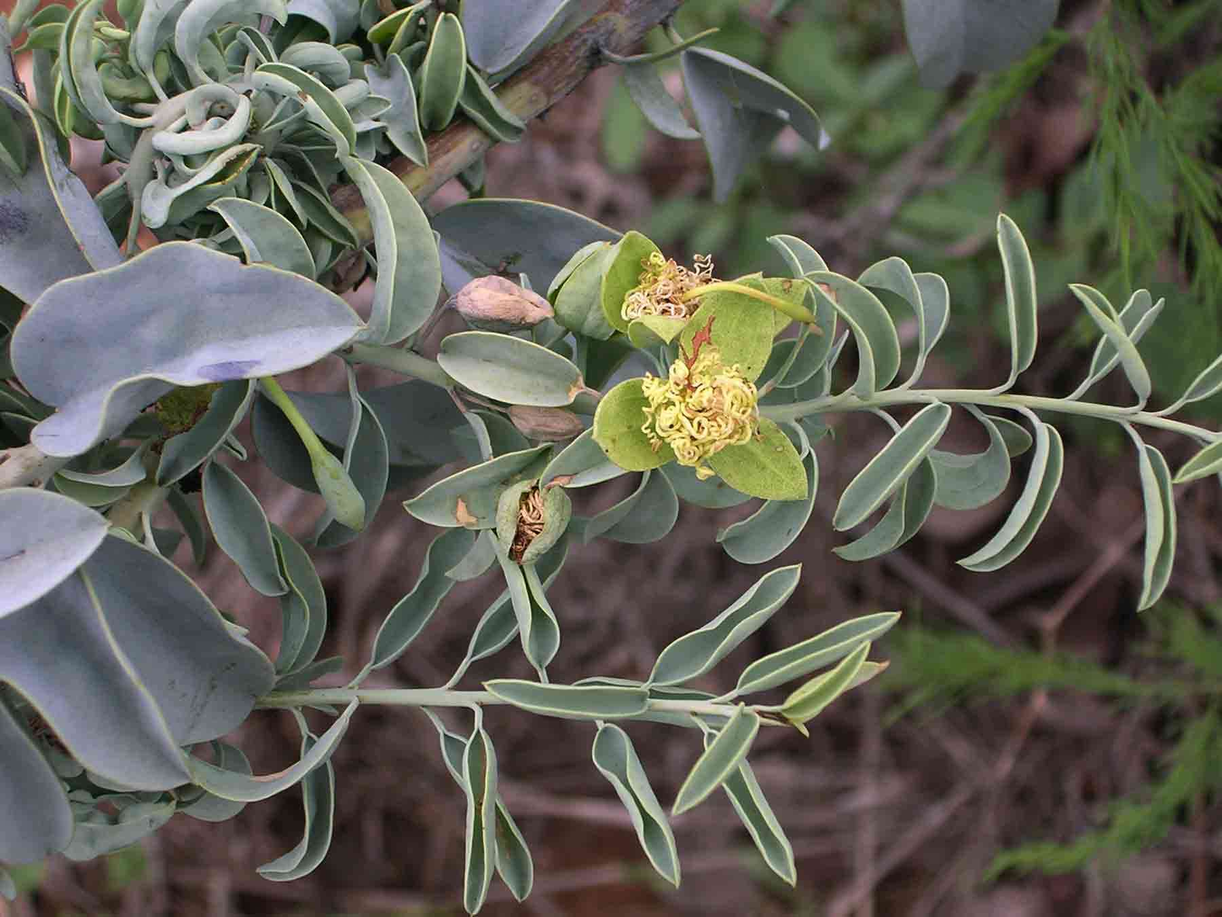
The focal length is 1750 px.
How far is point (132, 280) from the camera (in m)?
0.290
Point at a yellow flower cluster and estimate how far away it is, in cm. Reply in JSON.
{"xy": [700, 409], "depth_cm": 29.9}
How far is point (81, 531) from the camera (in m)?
0.278
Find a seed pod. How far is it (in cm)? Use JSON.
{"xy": [500, 305], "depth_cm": 31.6}
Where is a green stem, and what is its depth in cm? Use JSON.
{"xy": [441, 699], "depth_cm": 32.2}
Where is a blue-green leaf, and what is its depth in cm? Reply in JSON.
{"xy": [166, 335], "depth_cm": 29.4}
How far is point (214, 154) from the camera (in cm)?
31.4
